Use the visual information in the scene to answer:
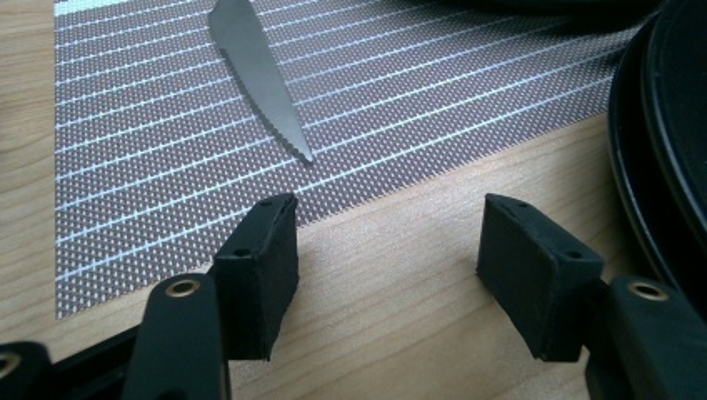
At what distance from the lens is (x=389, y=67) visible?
0.497 feet

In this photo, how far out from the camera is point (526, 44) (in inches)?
6.30

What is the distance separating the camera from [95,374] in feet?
0.202

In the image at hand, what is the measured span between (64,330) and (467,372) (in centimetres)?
10.9

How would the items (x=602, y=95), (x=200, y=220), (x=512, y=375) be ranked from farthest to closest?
1. (x=602, y=95)
2. (x=200, y=220)
3. (x=512, y=375)

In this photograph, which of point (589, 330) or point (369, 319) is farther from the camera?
point (369, 319)

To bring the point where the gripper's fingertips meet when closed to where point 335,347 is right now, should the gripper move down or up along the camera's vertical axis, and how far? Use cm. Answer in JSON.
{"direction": "down", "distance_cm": 3.1}

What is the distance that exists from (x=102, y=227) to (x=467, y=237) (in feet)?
0.377

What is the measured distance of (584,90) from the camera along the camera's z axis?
0.145m

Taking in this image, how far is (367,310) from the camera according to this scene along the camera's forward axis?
0.331 ft

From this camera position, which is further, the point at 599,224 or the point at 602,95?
the point at 602,95

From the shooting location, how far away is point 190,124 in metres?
0.136

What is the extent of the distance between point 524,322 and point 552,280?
0.045ft

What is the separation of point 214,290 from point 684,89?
130 mm

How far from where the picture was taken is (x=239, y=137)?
13.2 cm

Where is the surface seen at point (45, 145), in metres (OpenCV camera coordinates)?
(-0.112, -0.020, 0.131)

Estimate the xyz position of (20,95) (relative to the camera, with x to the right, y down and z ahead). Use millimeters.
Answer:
(-133, -42, 143)

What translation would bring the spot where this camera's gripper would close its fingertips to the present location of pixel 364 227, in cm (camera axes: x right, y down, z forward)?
(-0.7, 0.1, 0.0)

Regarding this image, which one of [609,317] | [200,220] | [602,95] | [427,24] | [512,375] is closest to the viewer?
[609,317]

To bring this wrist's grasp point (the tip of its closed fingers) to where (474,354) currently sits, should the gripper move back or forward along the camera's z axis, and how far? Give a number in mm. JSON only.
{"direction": "back", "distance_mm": 18}

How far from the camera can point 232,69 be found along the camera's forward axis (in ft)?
0.491

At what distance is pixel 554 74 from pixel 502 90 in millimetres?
26

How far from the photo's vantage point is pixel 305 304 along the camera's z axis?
0.102 meters

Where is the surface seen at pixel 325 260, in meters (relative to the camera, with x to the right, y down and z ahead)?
(-0.009, 0.018, 0.108)

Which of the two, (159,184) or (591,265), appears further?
(159,184)

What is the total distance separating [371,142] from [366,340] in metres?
0.068

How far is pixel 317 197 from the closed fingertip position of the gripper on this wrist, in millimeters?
24
